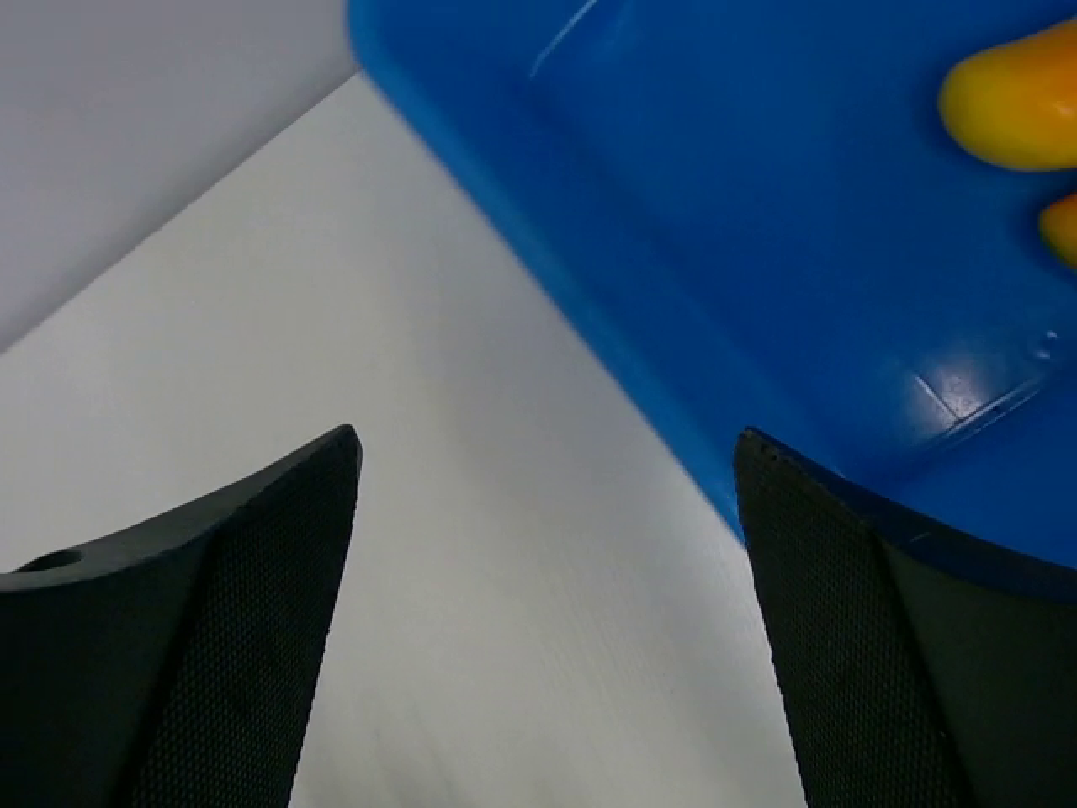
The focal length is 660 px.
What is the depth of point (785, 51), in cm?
34.5
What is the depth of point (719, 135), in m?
0.36
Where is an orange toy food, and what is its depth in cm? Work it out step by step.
Pixel: (1007, 101)
Endpoints: (1008, 44), (1008, 167)
Apparent span = 167 - 44 = 123 px
Physical span ≈ 5.3 cm
Distance from the camera = focal length × physical span / apparent span = 660 × 5.3 / 123 = 28.4 cm
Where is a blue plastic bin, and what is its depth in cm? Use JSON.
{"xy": [727, 180], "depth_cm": 36.0}
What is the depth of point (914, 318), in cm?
33.4
